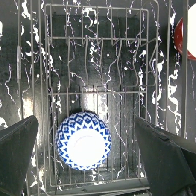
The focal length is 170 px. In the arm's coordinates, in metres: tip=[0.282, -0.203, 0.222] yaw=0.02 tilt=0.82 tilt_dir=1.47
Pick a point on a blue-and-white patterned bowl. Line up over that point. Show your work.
Blue-and-white patterned bowl: at (83, 141)
Spot straight below the gripper: (74, 102)
Offset right in the picture ≈ 0.011 m
Offset up in the picture ≈ -0.062 m
Picture right, in the arm's axes = (cos(yaw), sin(yaw)) = (cos(0.02), sin(0.02)) = (1.000, 0.020)
Picture up, in the arm's axes = (-sin(yaw), cos(yaw)) = (-0.020, 1.000)
Move = offset right × picture right + offset up × picture up = 0.011 × (1.000, 0.020) + (-0.062) × (-0.020, 1.000) = (0.012, -0.062) m
Goal = tip + move = (0.282, -0.203) + (0.012, -0.062) = (0.294, -0.265) m
Length of the move = √(0.012² + (-0.062)²) = 0.063 m
Lined up before the move (within 0.02 m)? 0.063 ≥ 0.02, so no
